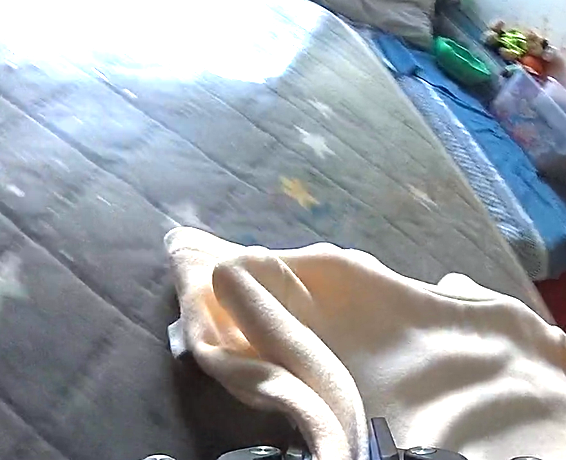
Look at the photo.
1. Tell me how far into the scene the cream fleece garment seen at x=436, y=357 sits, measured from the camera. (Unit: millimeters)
Around 193 mm.
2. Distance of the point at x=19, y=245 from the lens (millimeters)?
Around 162 mm.
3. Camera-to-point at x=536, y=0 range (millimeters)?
Around 1887 mm.
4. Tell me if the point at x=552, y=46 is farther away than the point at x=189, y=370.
Yes.
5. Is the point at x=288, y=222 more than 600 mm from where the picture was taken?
No.
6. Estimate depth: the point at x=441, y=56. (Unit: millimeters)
Around 1821 mm.
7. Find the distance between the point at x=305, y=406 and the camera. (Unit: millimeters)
Around 133 mm.
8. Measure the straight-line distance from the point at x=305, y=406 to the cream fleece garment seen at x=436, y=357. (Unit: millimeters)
Around 84 mm.
